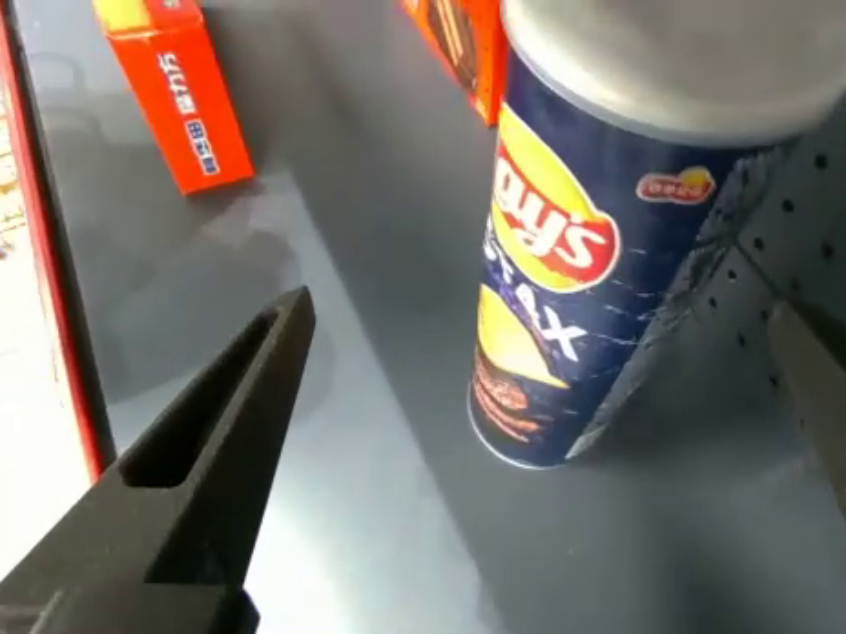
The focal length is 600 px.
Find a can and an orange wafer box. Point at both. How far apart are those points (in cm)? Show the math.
Can: at (666, 92), depth: about 10.6 cm
Orange wafer box: at (155, 30), depth: about 26.4 cm
Offset in the image plane: about 20.5 cm
Depth offset = 26.4 - 10.6 = 15.8 cm
Straight-line distance = sqrt(offset in the image plane^2 + depth offset^2) = sqrt(20.5^2 + 15.8^2) = 25.9 cm
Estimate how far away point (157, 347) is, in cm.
30.0
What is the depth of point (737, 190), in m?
0.12
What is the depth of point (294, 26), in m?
0.45
